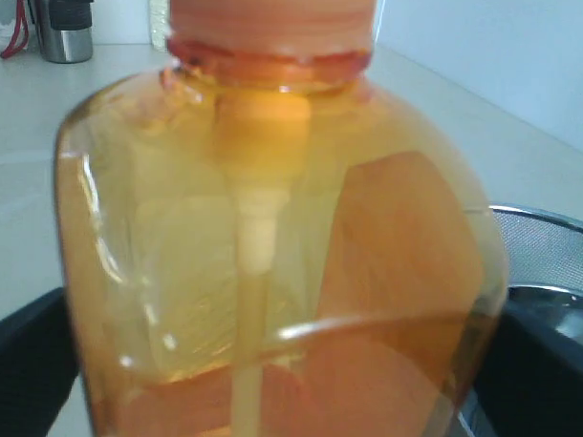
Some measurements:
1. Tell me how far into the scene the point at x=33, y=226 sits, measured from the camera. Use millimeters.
From the lens, the point at x=33, y=226 is about 367 millimeters away.
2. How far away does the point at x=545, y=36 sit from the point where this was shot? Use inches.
The camera is separated from the point at x=545, y=36 by 24.7 inches.
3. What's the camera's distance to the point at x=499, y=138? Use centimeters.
The z-distance from the camera to the point at x=499, y=138 is 62.1 centimeters.
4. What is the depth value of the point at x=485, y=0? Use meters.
The range from the camera to the point at x=485, y=0 is 0.712 meters.
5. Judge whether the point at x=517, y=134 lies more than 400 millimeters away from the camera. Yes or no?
Yes.
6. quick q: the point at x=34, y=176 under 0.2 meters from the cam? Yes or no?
No.
